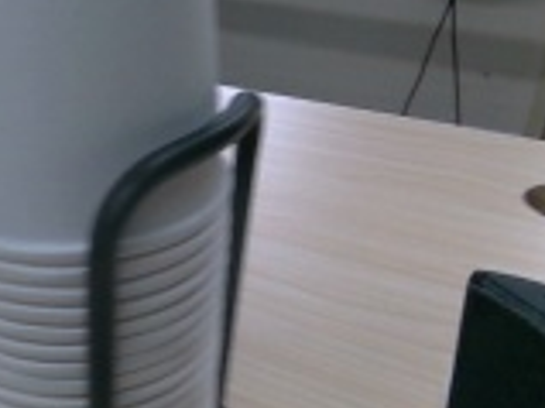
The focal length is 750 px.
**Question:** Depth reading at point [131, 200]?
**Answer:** approximately 135 mm

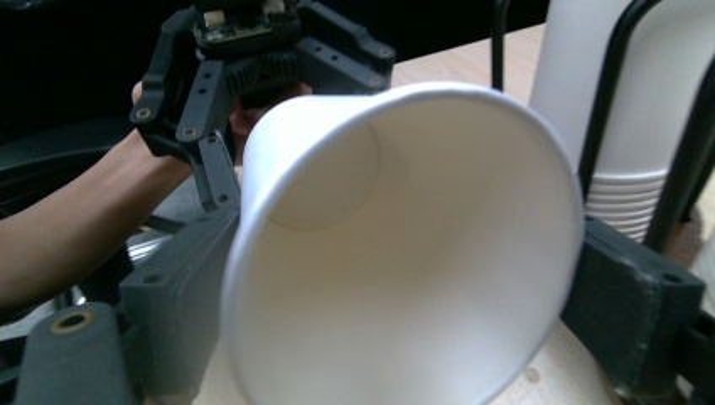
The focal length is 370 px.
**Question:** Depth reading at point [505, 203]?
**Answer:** approximately 88 mm

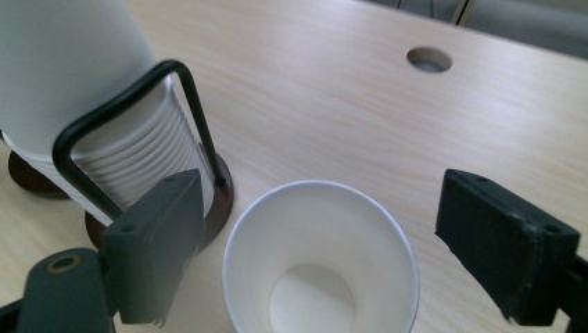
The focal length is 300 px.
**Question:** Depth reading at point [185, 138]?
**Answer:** approximately 162 mm

